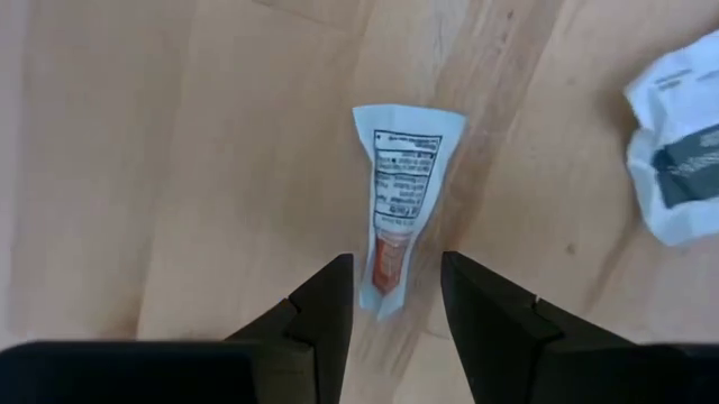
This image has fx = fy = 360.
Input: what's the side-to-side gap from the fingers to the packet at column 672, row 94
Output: Roughly 6.8cm to the right for the packet at column 672, row 94.
